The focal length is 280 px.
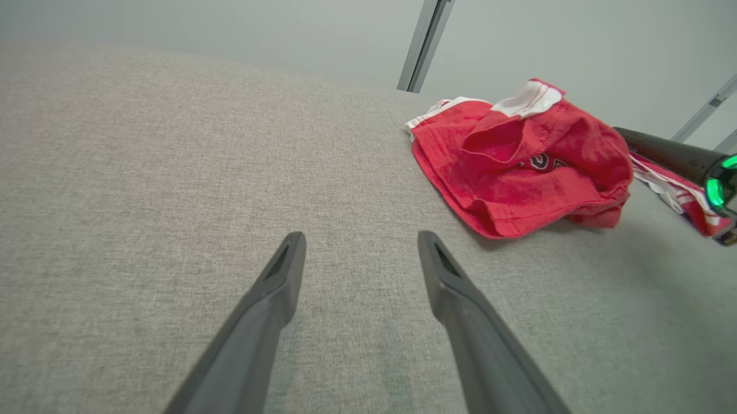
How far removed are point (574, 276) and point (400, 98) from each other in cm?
28.4

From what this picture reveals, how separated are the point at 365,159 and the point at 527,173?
12.4cm

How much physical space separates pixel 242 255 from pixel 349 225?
66mm

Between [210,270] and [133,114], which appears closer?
[210,270]

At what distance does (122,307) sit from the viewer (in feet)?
0.393

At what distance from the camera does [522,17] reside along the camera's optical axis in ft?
2.140

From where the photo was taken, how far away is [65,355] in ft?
0.340

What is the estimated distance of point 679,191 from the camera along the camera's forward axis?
0.343m

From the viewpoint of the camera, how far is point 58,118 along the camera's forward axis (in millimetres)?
187

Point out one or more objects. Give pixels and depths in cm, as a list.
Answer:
- garment (517, 167): 20.7 cm

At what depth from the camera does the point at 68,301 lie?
11.5cm

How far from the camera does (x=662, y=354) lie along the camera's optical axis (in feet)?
0.596

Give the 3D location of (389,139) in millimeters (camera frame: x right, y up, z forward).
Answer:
(20, 77, 269)

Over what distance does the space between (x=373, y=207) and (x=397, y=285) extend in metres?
0.059

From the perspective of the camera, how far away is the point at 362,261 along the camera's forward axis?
16.6 centimetres

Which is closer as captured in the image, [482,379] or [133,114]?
[482,379]

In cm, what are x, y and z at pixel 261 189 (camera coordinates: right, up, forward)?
(-7.0, 2.0, 18.4)

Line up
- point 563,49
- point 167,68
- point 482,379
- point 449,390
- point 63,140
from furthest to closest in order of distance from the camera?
point 563,49
point 167,68
point 63,140
point 449,390
point 482,379
